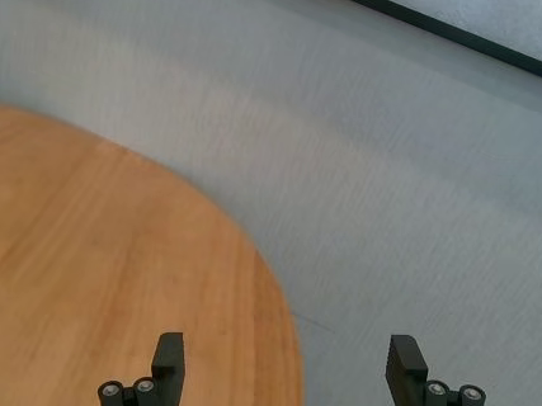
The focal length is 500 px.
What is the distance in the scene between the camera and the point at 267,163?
560 mm

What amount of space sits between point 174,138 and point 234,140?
72 millimetres

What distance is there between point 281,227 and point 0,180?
29.7 centimetres

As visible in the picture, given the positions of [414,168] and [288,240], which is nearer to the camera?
[414,168]

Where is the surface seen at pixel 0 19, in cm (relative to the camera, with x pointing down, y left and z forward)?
(-21.2, 31.2, 56.9)

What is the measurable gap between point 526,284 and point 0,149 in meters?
0.566

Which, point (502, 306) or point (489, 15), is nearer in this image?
point (489, 15)

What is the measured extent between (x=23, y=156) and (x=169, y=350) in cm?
41.3

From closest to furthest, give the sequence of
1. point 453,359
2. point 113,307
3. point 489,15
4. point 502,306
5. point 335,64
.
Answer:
point 113,307
point 489,15
point 335,64
point 502,306
point 453,359

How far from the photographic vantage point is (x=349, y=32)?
490 mm

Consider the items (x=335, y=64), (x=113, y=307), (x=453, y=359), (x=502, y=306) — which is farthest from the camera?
(x=453, y=359)

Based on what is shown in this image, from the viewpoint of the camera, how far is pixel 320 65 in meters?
0.508

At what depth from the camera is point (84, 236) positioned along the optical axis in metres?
0.416

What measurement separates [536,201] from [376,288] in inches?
7.57

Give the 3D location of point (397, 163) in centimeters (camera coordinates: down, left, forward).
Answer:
(-4.1, -13.1, 52.6)

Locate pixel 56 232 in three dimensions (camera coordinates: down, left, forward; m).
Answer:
(0.025, 0.178, 0.407)

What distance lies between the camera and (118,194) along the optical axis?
0.494 metres

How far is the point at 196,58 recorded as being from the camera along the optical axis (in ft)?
1.754

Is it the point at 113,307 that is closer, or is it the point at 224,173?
the point at 113,307

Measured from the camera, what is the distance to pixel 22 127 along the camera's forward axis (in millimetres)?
545

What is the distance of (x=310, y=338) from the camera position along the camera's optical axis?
63.4 centimetres

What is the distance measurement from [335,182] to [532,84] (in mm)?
207

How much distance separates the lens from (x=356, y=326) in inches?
24.10
